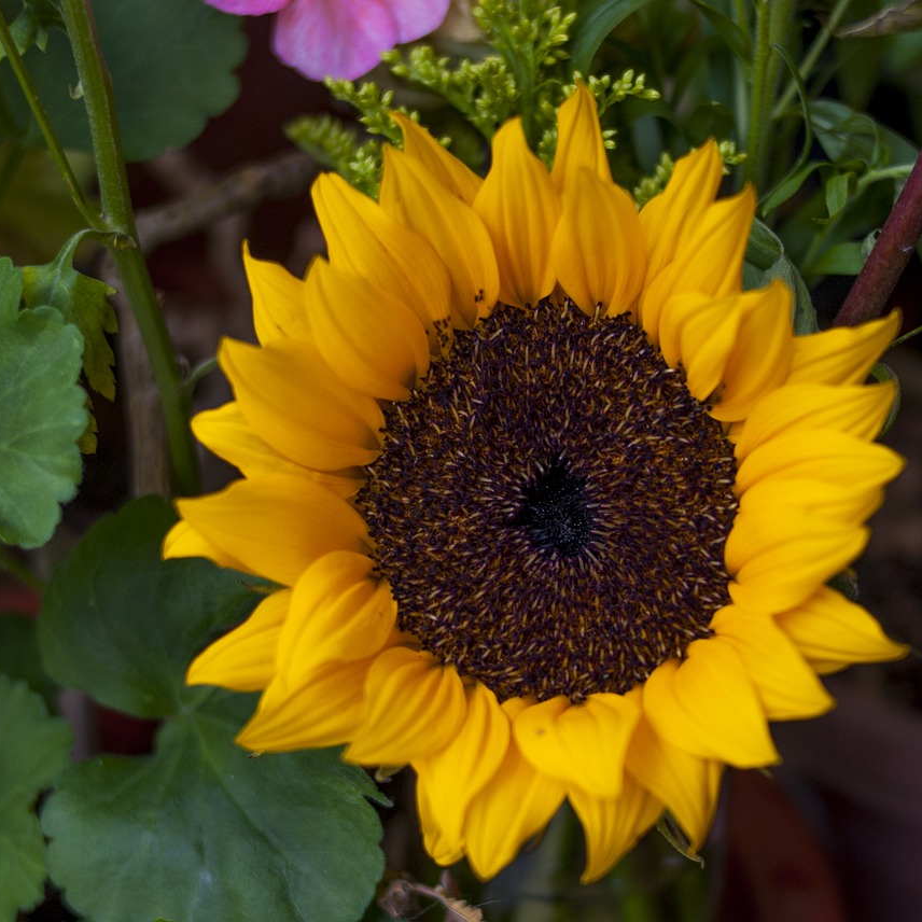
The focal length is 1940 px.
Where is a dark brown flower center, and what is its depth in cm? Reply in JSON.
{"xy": [553, 506], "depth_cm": 38.4}
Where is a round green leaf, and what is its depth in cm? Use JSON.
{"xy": [136, 612], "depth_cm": 39.9}
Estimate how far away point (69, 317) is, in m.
0.348
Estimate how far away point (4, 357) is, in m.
0.347
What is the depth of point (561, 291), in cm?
36.2
